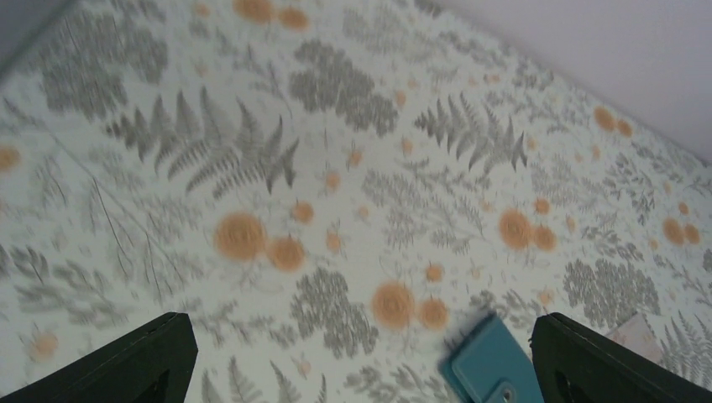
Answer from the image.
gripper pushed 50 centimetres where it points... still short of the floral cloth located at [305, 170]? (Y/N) N
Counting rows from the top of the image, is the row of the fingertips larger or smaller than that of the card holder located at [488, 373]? Smaller
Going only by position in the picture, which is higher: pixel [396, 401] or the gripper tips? The gripper tips
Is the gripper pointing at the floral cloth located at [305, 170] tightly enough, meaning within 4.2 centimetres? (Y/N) N
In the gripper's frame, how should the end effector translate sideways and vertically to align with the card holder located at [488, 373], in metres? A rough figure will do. Right: 0.11 metres / down: 0.20 metres
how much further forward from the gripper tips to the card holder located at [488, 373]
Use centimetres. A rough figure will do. 15 centimetres
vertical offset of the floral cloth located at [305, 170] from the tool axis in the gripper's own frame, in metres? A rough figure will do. Down: 0.04 metres
